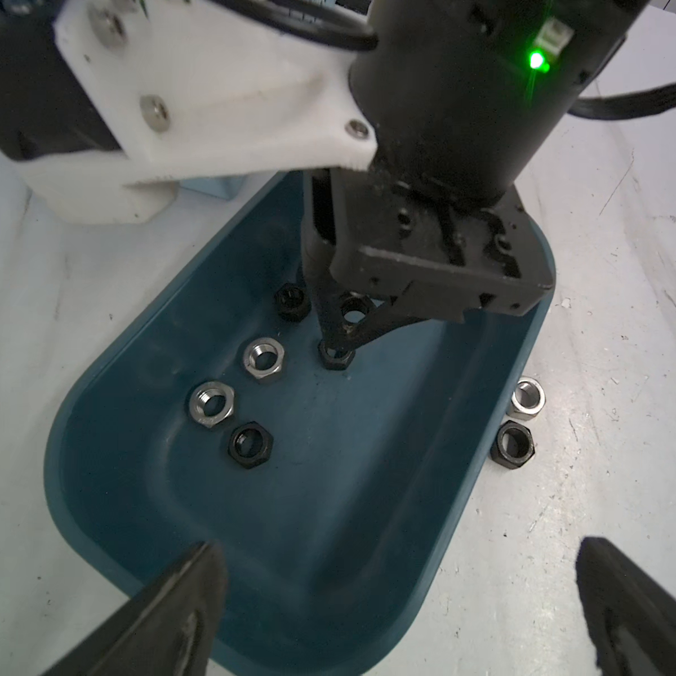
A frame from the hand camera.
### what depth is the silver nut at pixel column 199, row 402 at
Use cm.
21.1 cm

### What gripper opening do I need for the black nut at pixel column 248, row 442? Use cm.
2.4 cm

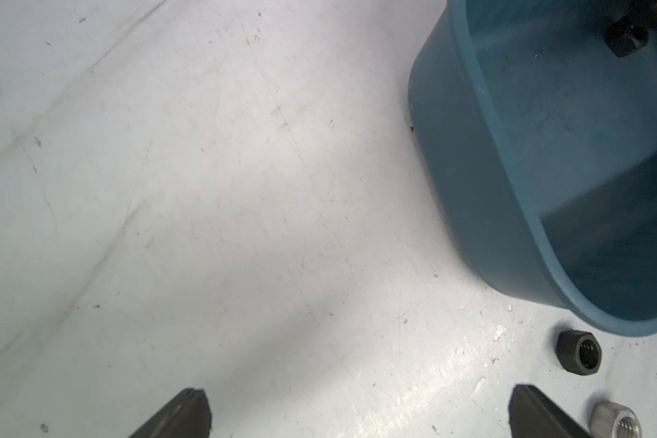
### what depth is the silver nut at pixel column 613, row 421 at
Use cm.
18.4 cm

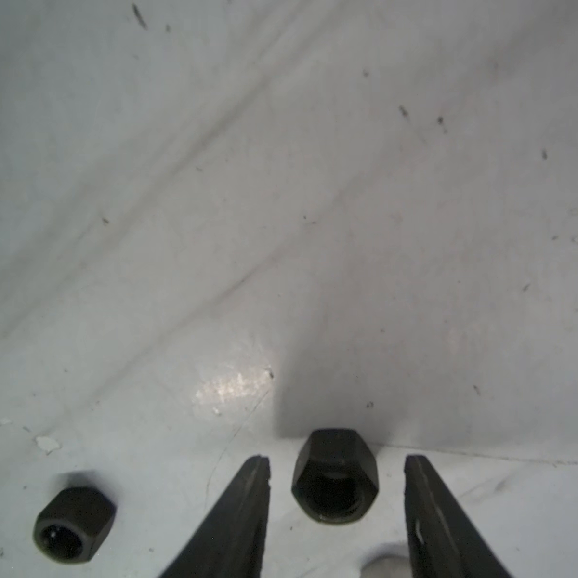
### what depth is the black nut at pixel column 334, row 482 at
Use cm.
9.6 cm

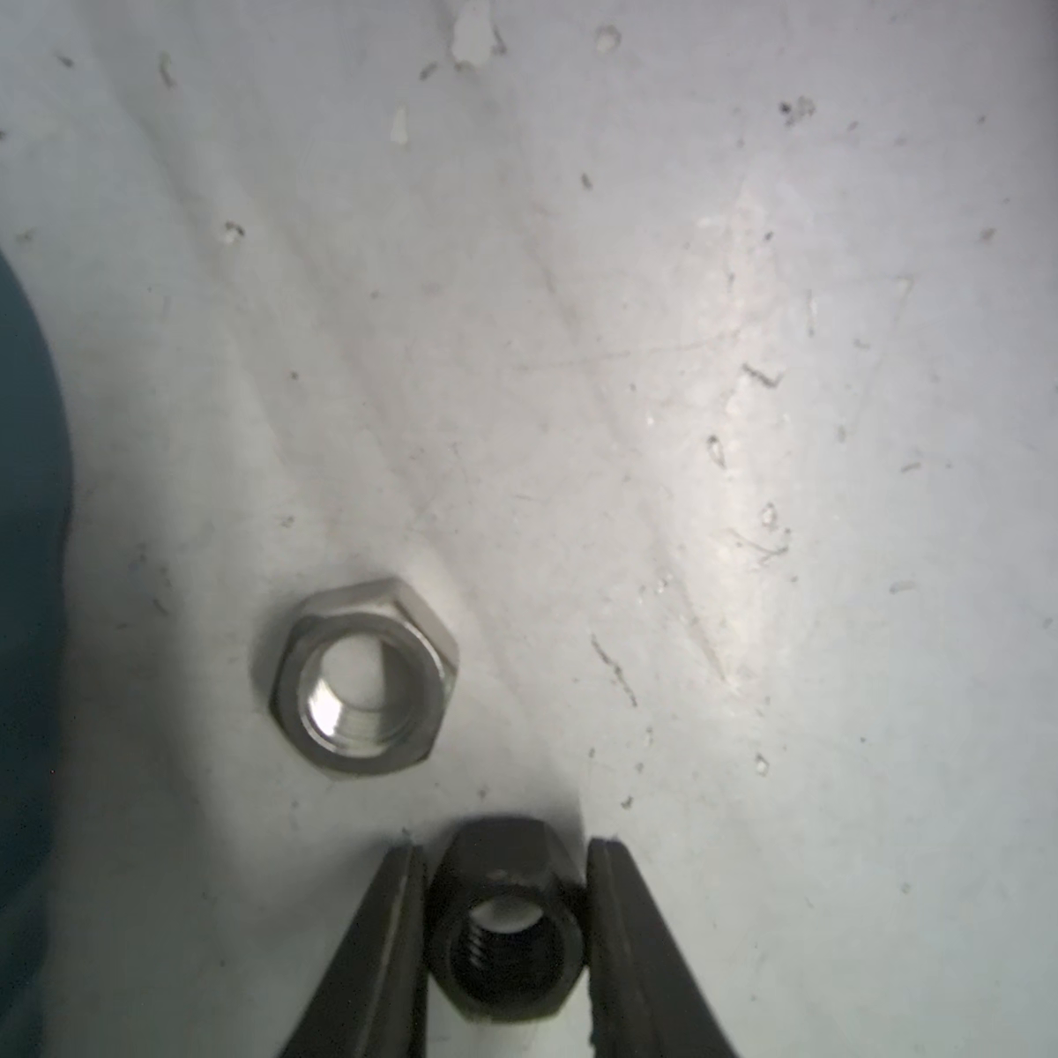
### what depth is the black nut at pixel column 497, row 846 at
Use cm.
8.9 cm

